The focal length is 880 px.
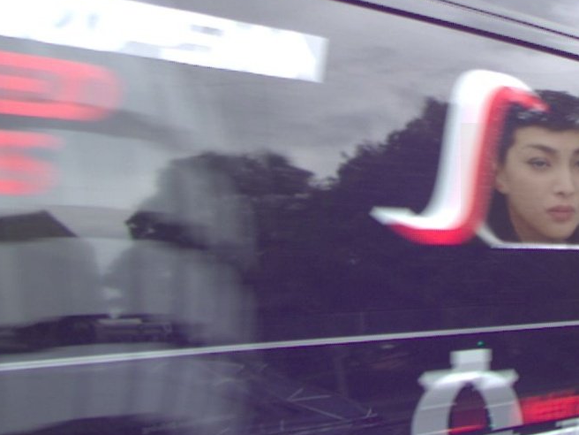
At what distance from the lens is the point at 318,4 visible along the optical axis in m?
2.03

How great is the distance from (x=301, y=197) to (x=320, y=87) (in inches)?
9.7

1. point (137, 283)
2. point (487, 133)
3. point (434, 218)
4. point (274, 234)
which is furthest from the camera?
point (487, 133)

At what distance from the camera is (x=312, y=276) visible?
1906 millimetres

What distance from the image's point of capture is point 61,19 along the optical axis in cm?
172

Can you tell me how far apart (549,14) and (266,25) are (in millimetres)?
983

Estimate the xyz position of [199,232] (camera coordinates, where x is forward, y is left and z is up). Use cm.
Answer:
(175, 17, -3)

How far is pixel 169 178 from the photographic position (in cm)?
171

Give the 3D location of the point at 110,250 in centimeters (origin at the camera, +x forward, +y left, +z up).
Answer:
(157, 30, -6)

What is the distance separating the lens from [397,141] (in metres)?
2.15

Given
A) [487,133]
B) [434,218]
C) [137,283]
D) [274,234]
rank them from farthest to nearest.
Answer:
[487,133] → [434,218] → [274,234] → [137,283]

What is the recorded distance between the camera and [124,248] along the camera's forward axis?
1.63m

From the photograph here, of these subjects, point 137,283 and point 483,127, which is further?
point 483,127

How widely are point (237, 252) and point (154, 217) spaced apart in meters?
0.17

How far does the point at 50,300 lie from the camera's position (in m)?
1.62

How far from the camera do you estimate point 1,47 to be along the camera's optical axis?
156cm

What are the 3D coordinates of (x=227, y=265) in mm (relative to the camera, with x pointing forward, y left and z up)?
(1671, 113, -88)

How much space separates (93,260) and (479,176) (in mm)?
985

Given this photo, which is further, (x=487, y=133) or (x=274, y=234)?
(x=487, y=133)

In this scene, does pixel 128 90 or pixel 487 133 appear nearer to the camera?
pixel 128 90

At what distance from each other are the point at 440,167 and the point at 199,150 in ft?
2.22

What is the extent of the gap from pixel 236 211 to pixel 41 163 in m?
0.36

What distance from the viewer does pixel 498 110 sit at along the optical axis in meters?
2.34
